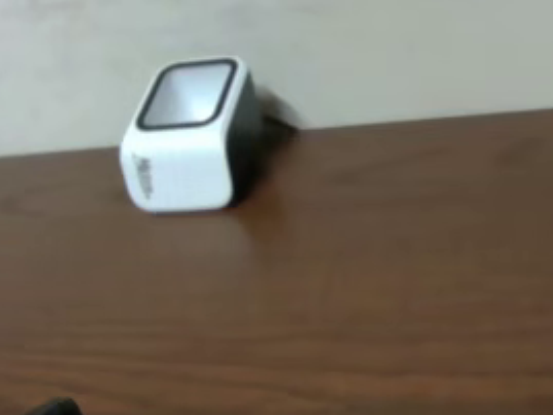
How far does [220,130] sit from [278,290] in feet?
0.475

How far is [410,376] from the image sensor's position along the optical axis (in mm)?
329

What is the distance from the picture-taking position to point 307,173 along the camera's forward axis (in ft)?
1.823

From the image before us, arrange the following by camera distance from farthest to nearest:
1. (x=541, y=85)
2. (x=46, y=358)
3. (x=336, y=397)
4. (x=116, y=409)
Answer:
(x=541, y=85), (x=46, y=358), (x=116, y=409), (x=336, y=397)

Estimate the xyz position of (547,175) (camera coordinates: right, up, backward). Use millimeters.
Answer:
(197, 24, -460)

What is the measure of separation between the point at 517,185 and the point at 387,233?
0.338 ft

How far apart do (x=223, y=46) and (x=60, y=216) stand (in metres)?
0.200

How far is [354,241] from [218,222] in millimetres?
116

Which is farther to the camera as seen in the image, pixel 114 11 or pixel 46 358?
pixel 114 11

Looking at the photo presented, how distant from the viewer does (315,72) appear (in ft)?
1.986

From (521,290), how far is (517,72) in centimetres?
25.9

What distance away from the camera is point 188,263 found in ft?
1.567

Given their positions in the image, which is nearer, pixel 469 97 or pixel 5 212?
pixel 469 97

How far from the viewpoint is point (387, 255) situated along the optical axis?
42.6cm

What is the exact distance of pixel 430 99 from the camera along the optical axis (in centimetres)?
58.5

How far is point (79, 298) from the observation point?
1.550 ft

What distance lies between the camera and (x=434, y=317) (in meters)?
0.362

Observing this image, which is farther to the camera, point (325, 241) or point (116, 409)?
point (325, 241)

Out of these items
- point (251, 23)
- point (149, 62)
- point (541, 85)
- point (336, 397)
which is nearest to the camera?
point (336, 397)

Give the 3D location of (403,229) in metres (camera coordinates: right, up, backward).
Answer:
(0.087, -0.015, -0.448)

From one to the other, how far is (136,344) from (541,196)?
27.8 cm

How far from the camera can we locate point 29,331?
1.486 ft

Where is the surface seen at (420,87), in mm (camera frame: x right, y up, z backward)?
(128, 107, -582)
